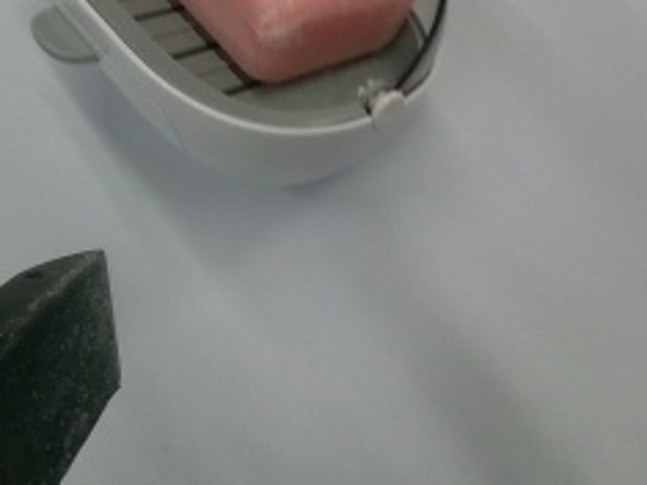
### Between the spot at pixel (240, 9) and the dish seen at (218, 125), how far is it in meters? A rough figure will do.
About 0.03 metres

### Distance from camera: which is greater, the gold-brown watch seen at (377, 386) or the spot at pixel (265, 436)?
Not in frame

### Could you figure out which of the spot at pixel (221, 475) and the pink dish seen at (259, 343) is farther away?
Can't see any pink dish

